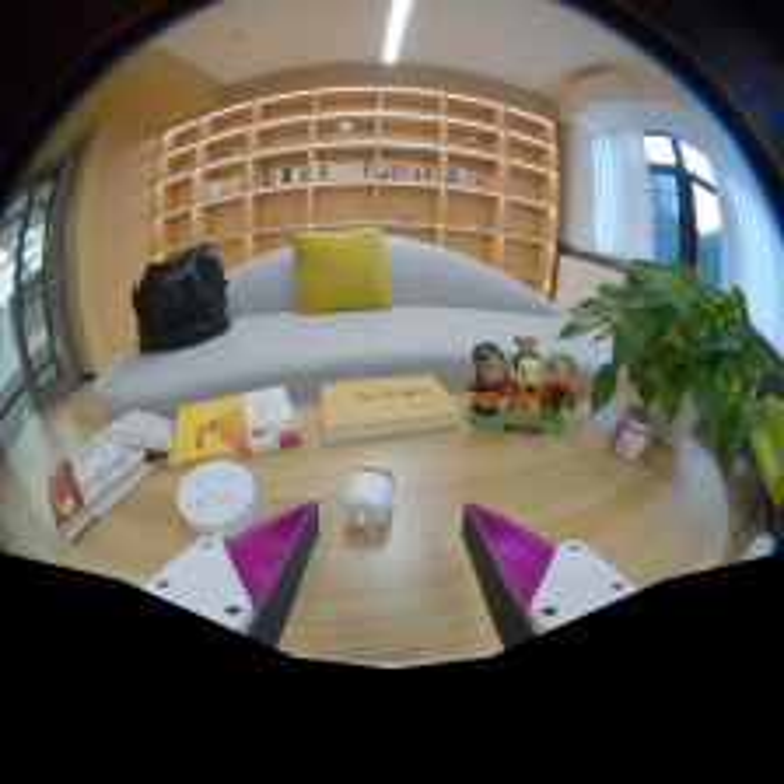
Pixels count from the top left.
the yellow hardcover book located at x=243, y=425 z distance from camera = 16.3 inches
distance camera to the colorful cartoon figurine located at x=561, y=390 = 16.8 inches
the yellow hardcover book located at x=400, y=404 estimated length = 7.9 inches
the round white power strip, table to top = 1.2 inches
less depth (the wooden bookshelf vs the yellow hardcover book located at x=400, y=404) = the yellow hardcover book
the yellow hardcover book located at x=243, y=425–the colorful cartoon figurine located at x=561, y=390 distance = 19.2 inches
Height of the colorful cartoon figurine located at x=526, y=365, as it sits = 4.9 inches
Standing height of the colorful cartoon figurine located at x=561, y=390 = 4.3 inches
